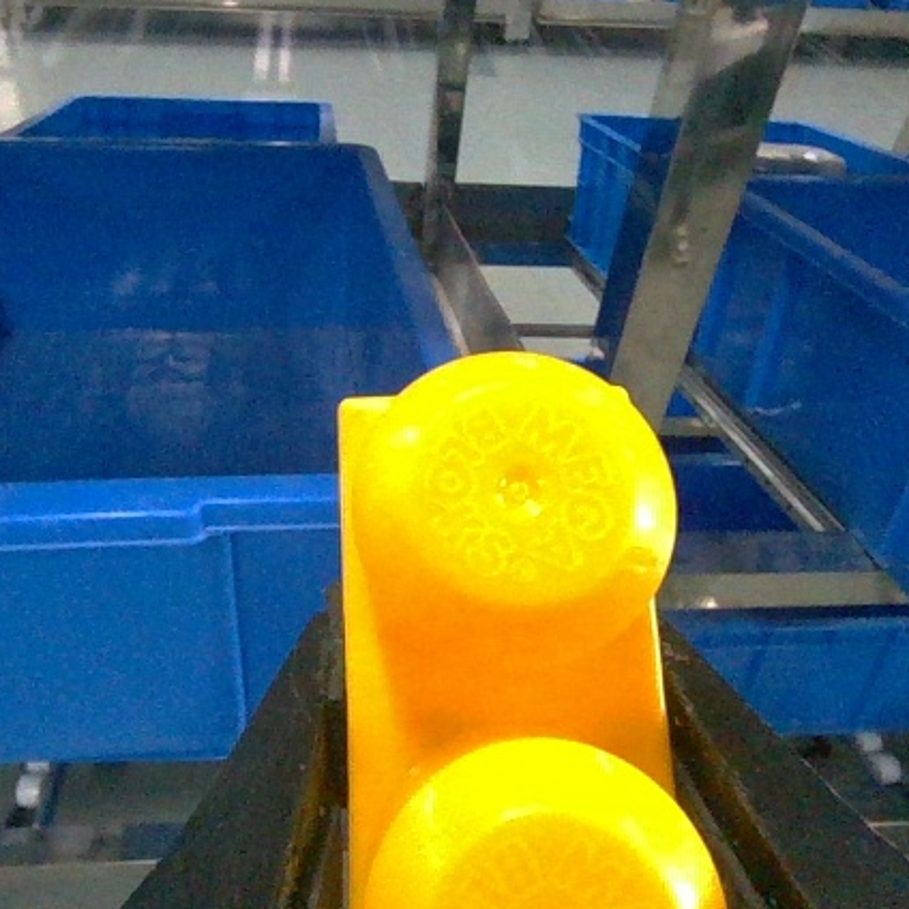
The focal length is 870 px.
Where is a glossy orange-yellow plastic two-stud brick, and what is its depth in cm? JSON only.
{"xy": [517, 817], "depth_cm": 6.3}
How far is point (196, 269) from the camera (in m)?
0.766
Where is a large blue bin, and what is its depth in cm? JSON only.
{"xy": [35, 326], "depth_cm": 77.5}
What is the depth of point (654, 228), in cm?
41.2
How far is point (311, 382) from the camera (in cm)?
72.6
